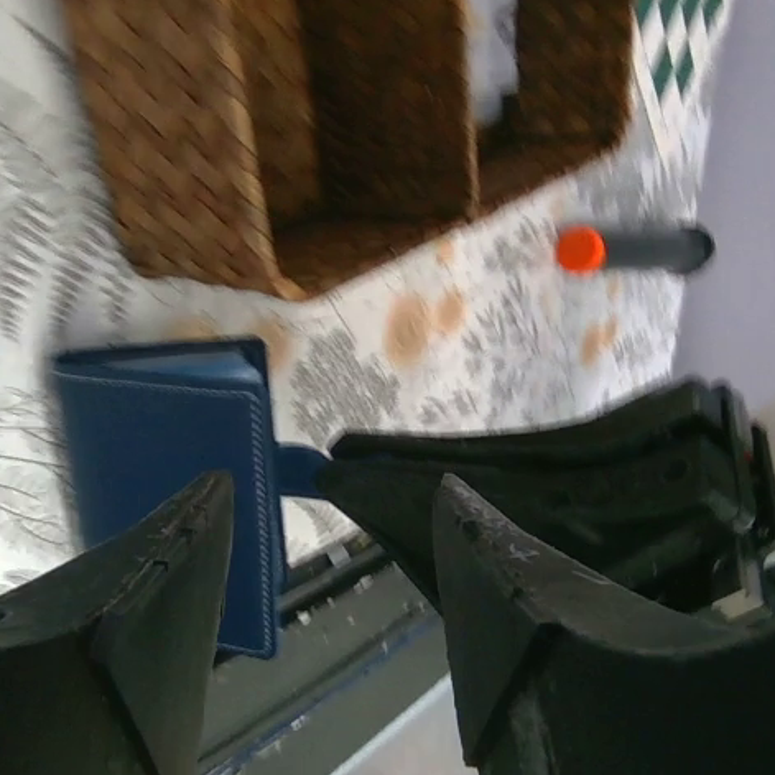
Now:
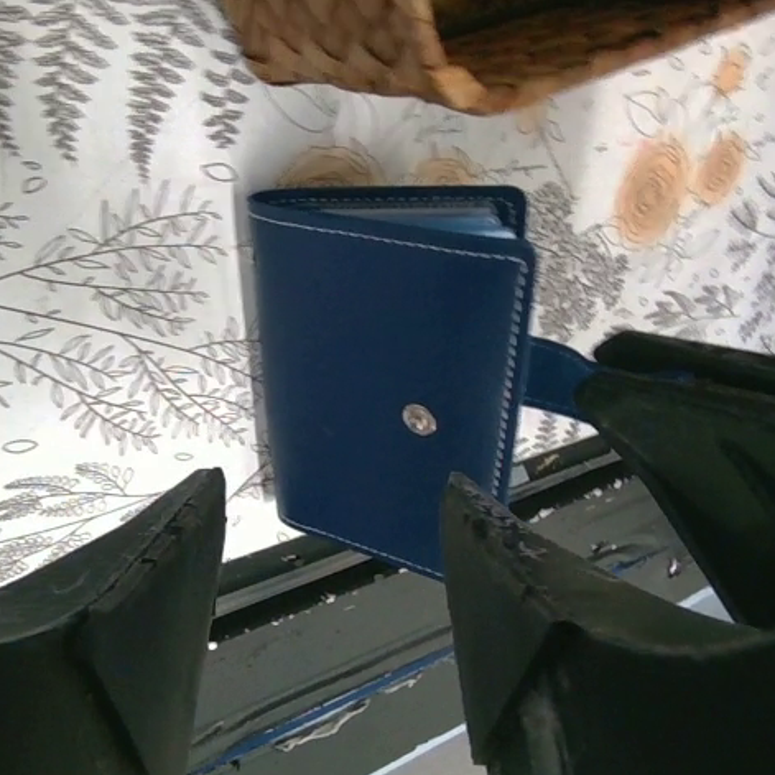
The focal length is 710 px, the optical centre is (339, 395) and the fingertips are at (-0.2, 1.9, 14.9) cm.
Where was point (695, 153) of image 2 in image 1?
[431, 301]
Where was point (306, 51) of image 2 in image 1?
[180, 262]
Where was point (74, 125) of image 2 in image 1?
[12, 314]
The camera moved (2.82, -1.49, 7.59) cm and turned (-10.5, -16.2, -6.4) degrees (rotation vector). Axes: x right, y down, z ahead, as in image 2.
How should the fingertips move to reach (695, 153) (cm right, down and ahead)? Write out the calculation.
Same point in image 1: (431, 301)
Lens distortion: small, but the shift is too small to rely on once the turn is undone
Estimated depth: about 28.0 cm
Right of the camera: about 14.2 cm
Down from the camera: about -9.7 cm
Offset = (right, down, depth) - fingertips = (14.2, -9.7, 28.0) - (-0.2, 1.9, 14.9) = (14.4, -11.6, 13.1) cm
Between the fingers? no
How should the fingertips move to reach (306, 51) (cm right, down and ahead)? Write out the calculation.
Same point in image 1: (180, 262)
Lens distortion: small
Corrected for the turn = (180, 262) rotated by (10.5, 16.2, 6.4) degrees = (404, 118)
Disparity in x = 404 - 306 = 98 px
Pixels from centre = 404 - 339 = 65 px
Depth = (focal length * move right - pixels from centre * move ahead) / disparity = (710 * 2.82 - 65 * 7.59) / 98 = (2002.2 - 493.35) / 98 = 1508.85 / 98 = 15.4 cm
Right of the camera = (x - centre x) * depth / focal length = (306 - 339) * 15.4 / 710 = -0.7 cm
Down from the camera = (y - centre y) * depth / focal length = (51 - 395) * 15.4 / 710 = -7.5 cm
Offset = (right, down, depth) - fingertips = (-0.7, -7.5, 15.4) - (-0.2, 1.9, 14.9) = (-0.5, -9.4, 0.5) cm
Between the fingers? no
